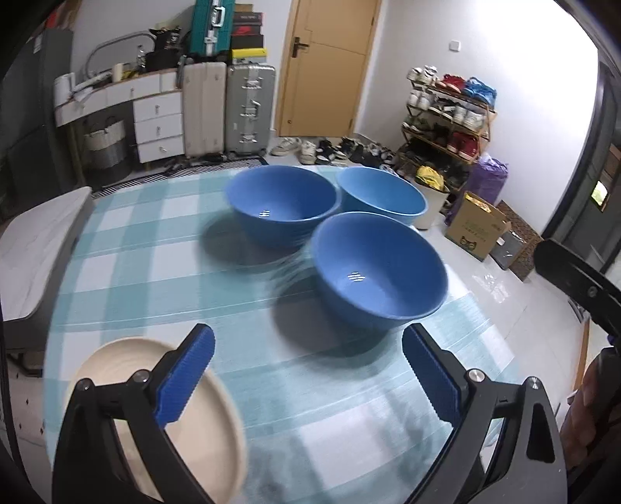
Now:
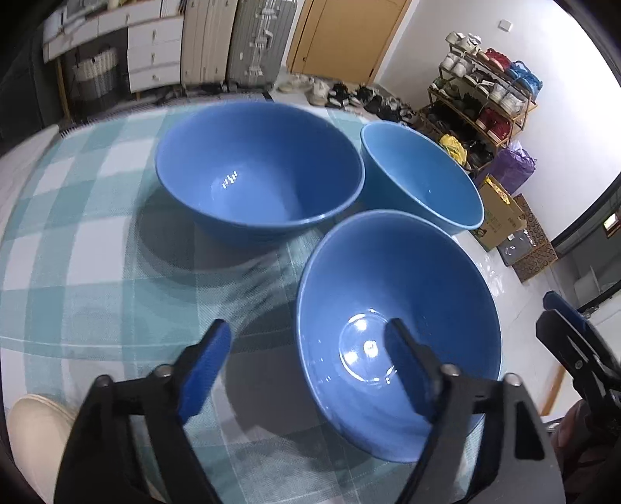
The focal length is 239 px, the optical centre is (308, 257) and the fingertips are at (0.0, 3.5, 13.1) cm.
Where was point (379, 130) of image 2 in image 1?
[349, 172]
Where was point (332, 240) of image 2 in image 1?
[324, 228]
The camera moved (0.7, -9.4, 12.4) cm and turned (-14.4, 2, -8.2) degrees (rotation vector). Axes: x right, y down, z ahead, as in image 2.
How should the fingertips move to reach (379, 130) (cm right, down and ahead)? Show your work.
Match in image 1: (349, 172)
Lens distortion: too large to triangulate
Depth ≈ 24.4 cm
Right of the camera ≈ 8.3 cm
Down from the camera ≈ -15.0 cm
From the fingertips = (right, down, depth) − fingertips = (8.3, -15.0, 24.4) − (0.0, 3.5, 13.1) = (8.3, -18.5, 11.3) cm
Between the fingers? no
